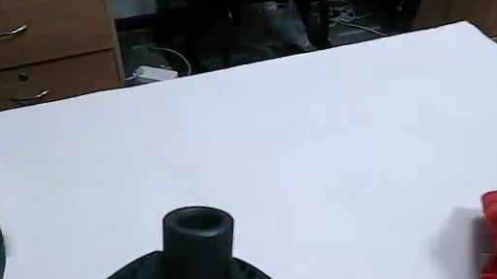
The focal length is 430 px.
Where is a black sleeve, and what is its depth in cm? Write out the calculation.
Position in the image: (197, 251)
Endpoints: (164, 278), (232, 278)
Apparent size = 232 - 164 = 68 px
Physical size ≈ 2.0 cm
Depth = focal length * physical size / apparent size = 430 * 2.0 / 68 = 12.6 cm
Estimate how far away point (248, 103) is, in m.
0.41
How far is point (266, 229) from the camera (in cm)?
30.4
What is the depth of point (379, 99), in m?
0.41
